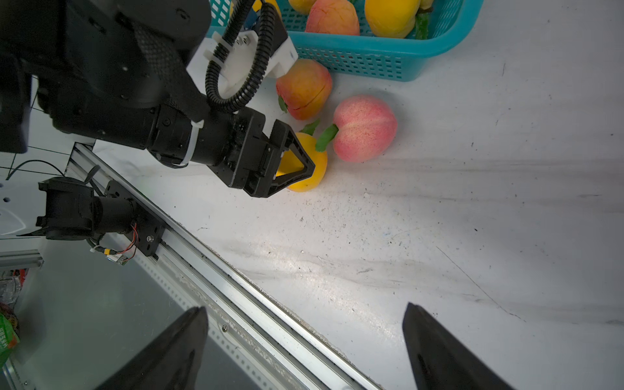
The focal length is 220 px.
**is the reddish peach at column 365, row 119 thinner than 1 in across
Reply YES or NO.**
NO

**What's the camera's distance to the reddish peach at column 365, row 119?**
9 in

